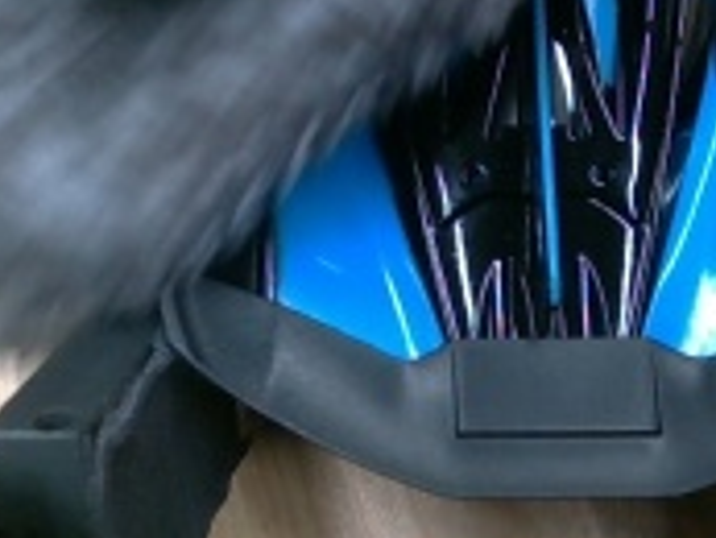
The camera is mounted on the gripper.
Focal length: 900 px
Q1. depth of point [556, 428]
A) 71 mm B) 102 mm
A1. A

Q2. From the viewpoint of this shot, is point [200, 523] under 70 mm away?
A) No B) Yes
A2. A

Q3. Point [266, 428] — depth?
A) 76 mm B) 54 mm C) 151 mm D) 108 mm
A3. D

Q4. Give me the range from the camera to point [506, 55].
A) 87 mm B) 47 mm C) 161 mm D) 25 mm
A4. A

